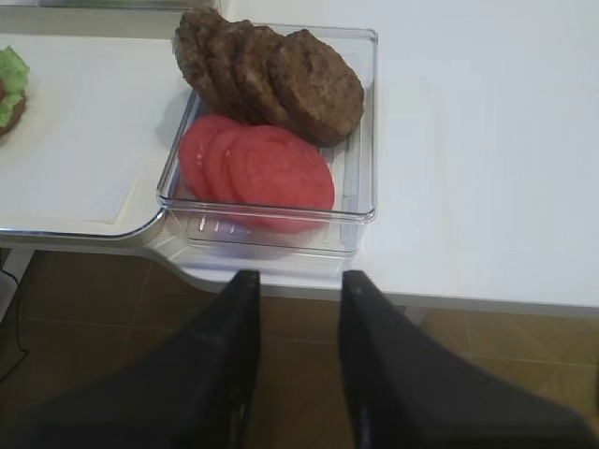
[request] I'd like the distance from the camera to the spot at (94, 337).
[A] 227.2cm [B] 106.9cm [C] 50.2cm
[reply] [B]
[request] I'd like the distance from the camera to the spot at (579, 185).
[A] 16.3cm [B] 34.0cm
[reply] [B]
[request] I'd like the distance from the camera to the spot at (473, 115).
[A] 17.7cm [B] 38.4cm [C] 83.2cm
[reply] [B]
